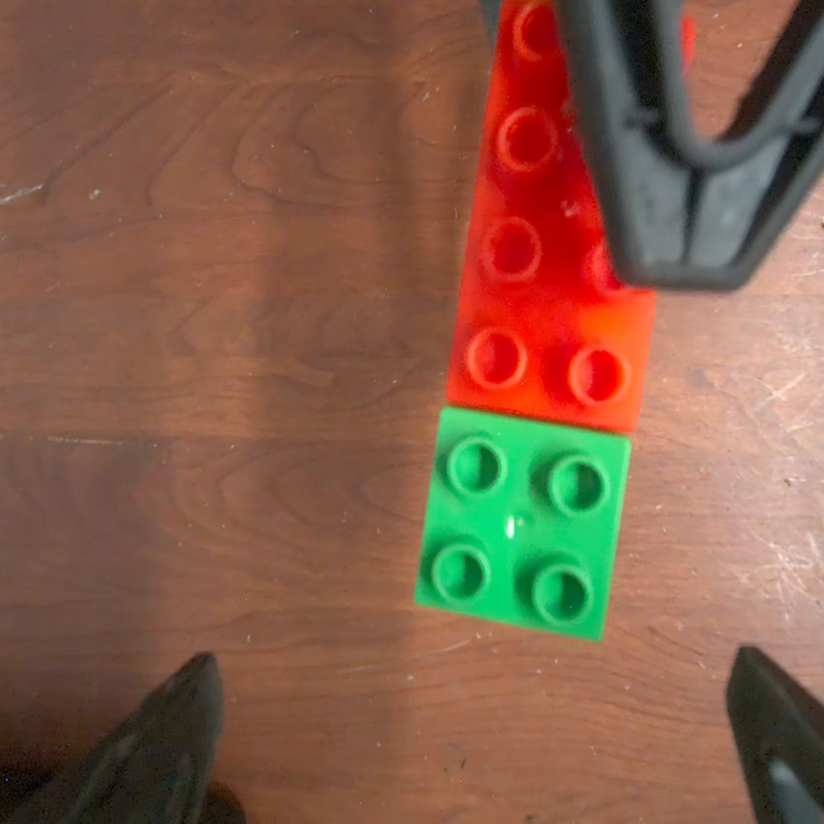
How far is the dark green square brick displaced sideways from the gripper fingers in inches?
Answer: 0.3 inches to the right
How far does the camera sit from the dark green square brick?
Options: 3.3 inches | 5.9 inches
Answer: 3.3 inches
